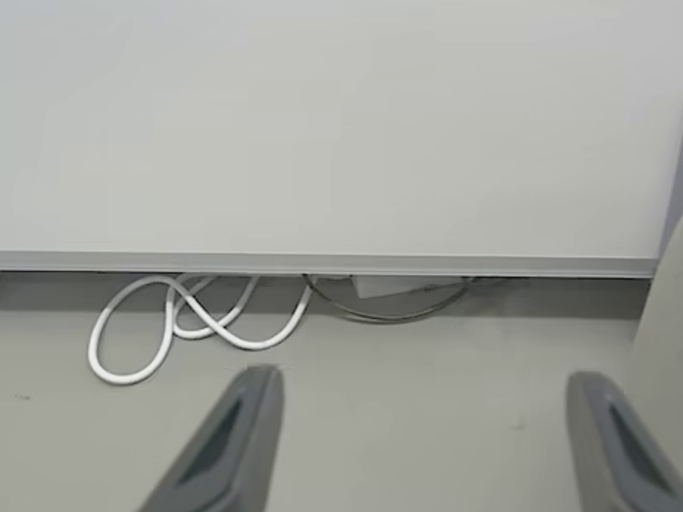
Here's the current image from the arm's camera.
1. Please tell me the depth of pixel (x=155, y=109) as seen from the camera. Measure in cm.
61.0 centimetres
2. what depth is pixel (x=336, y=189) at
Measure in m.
0.623 metres
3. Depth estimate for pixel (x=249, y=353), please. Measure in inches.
26.4 inches
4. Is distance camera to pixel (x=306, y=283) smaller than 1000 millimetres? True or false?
true
